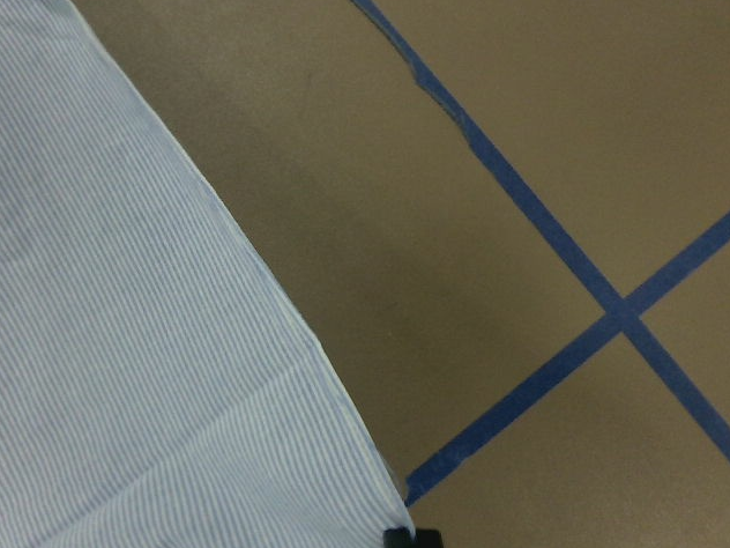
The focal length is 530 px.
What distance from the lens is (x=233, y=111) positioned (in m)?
0.251

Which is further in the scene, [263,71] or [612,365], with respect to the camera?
[263,71]

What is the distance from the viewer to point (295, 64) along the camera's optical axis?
0.256 m

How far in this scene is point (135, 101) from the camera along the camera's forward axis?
24.4cm

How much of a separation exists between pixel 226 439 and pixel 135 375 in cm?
4.7

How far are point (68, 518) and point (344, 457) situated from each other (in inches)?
4.38

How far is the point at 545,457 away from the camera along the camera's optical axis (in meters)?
0.225

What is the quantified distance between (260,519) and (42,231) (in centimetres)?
15.2

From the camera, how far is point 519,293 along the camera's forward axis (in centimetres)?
23.7

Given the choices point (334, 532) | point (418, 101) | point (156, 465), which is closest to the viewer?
point (334, 532)

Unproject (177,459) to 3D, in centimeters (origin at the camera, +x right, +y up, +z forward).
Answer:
(-7.2, -7.1, 20.5)

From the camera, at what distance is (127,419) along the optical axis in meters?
0.211

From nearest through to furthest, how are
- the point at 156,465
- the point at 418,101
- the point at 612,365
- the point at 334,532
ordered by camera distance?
the point at 334,532 → the point at 156,465 → the point at 612,365 → the point at 418,101

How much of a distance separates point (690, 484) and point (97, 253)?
0.882 ft

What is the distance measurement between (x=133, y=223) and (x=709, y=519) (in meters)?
0.274

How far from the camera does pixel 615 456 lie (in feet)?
0.738

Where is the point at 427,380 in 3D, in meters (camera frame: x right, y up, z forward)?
(0.027, -0.046, 0.230)

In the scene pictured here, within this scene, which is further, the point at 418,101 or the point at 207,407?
the point at 418,101

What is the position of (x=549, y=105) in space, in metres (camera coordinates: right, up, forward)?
(0.087, 0.080, 0.253)

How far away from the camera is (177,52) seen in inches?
10.08

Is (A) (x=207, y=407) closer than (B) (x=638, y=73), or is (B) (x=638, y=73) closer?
(A) (x=207, y=407)

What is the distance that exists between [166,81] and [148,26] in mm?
31

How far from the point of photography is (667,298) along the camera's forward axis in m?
0.236
